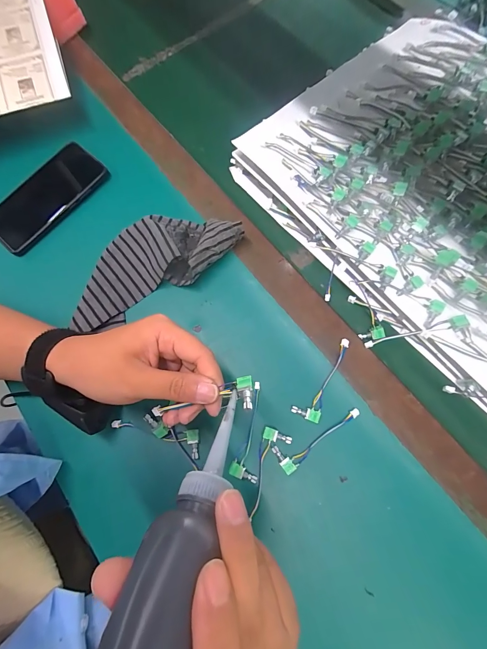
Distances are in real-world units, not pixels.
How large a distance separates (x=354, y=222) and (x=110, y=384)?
0.29 metres

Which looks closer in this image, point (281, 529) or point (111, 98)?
point (281, 529)

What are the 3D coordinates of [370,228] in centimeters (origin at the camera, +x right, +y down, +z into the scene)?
(13.5, -10.2, 34.1)

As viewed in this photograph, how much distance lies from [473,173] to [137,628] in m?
0.47

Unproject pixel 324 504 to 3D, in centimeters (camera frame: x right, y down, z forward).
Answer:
(7.7, 17.5, 29.1)

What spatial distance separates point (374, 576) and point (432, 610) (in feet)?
0.17

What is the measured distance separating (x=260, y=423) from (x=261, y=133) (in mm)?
340

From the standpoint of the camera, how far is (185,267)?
0.37 m

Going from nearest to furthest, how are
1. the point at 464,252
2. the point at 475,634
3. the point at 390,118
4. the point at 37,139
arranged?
the point at 475,634 → the point at 464,252 → the point at 390,118 → the point at 37,139

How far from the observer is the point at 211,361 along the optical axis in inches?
9.33

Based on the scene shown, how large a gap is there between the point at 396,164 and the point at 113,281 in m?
0.35

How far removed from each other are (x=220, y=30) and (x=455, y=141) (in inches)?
16.80

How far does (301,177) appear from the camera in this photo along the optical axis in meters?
0.35

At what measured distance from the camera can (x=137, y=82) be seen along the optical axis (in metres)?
0.49

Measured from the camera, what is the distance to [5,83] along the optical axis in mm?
394

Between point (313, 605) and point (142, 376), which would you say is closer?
point (142, 376)

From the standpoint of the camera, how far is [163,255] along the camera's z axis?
344 millimetres

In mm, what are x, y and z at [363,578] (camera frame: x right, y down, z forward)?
(107, 231, 271)

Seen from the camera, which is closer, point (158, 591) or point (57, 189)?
point (158, 591)

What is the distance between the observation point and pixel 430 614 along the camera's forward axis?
26.0cm

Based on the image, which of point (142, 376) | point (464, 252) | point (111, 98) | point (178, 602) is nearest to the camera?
point (178, 602)

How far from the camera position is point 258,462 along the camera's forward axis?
0.977 feet

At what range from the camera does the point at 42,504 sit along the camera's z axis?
325 mm
